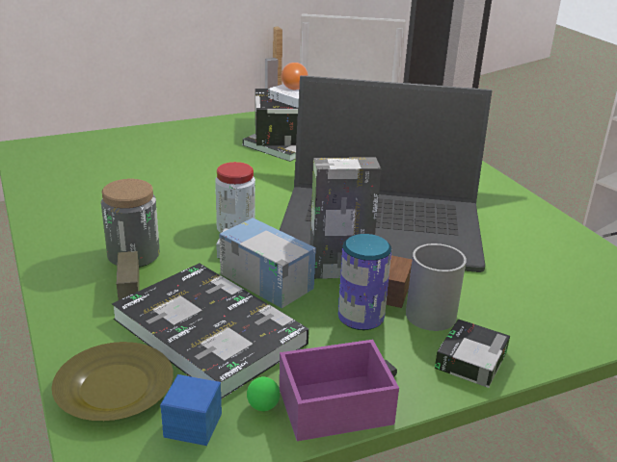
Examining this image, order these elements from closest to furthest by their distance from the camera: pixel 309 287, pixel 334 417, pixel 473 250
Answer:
pixel 334 417, pixel 309 287, pixel 473 250

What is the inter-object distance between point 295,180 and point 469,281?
404mm

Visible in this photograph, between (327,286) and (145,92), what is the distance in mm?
2629

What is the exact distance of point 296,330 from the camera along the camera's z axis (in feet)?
3.152

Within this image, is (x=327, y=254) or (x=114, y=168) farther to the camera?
(x=114, y=168)

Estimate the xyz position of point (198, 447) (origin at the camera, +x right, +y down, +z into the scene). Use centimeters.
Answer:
(-12.4, 24.2, 81.2)

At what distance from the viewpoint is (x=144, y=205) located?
42.76 inches

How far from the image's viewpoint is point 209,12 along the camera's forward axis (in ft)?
11.605

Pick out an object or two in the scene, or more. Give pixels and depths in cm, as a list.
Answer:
- bin (333, 379): 91.0 cm
- block (398, 281): 103.9 cm

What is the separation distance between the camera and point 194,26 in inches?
138.36

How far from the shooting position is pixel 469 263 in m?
1.153

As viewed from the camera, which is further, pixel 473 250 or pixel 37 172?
pixel 37 172

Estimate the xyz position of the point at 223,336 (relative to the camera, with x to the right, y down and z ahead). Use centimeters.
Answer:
(-11.1, 13.7, 94.4)

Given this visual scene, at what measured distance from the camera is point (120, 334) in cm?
98.3

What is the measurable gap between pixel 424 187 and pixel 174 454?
2.389 ft

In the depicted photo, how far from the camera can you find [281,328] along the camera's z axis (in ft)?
3.160

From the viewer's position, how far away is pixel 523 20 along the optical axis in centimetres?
523.7

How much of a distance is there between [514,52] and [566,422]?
3.757 m
